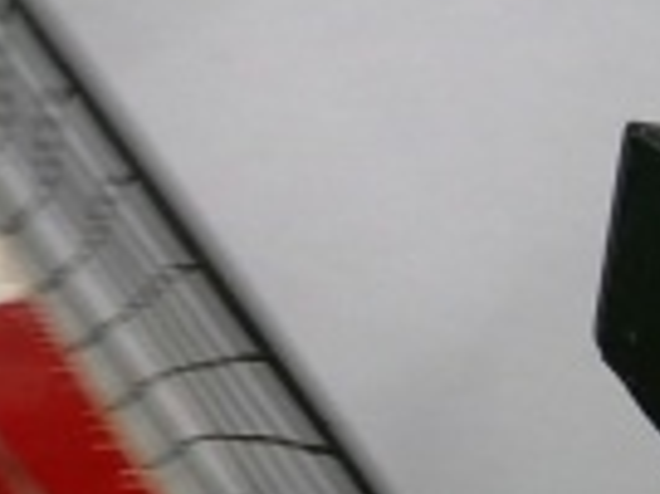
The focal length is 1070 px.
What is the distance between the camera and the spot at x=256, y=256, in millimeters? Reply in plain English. The camera is separated from the spot at x=256, y=256 by 215 millimeters.
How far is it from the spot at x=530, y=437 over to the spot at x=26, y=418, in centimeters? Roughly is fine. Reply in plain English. Measured in 3D, the distance from the spot at x=530, y=437 to the spot at x=26, y=418 is 11 centimeters.
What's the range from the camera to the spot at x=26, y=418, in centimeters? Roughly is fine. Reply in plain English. The distance from the camera to the spot at x=26, y=418 is 16 centimeters.
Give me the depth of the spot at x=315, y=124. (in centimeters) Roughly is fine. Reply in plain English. From the lens, the spot at x=315, y=124 is about 22 centimeters away.
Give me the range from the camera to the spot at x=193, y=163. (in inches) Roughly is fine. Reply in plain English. Along the camera's viewing axis, the spot at x=193, y=163 is 8 inches out.
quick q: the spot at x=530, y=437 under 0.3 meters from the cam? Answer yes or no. yes
